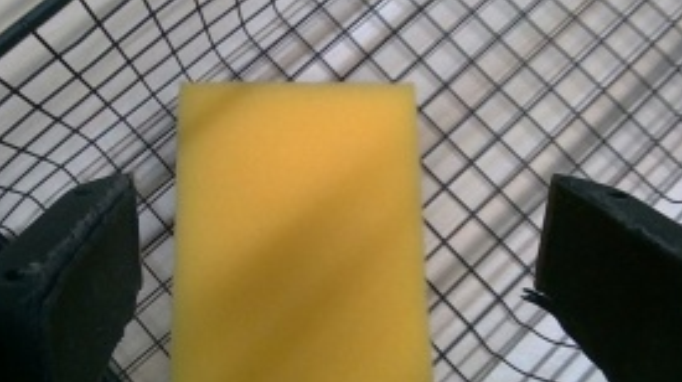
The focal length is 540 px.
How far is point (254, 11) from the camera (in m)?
0.195
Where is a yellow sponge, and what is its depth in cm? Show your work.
Position in the image: (301, 358)
Edges: (177, 275), (422, 275)
Span in the image = 422 - 177 = 245 px
Physical span: about 6.6 cm
Distance = focal length * physical span / span in the image = 540 * 6.6 / 245 = 14.5 cm
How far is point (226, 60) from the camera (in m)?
0.192
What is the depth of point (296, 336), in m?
0.141
